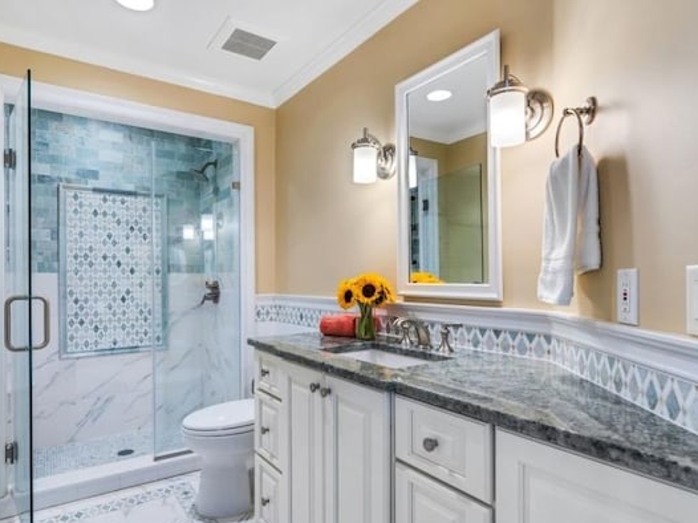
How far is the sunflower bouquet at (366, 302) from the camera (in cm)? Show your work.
Endpoints: (366, 272), (366, 340)
Actual size ≈ 30.5 cm
Size in the image = 340 - 272 = 68 px
Focal length ≈ 440 px
Depth = focal length × actual size / size in the image = 440 × 30.5 / 68 = 197.4 cm
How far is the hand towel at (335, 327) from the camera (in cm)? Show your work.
Endpoints: (318, 323), (356, 325)
Actual size ≈ 18.3 cm
Size in the image = √((356 - 318)² + (325 - 323)²) = 38 px
Depth = focal length × actual size / size in the image = 440 × 18.3 / 38 = 211.9 cm
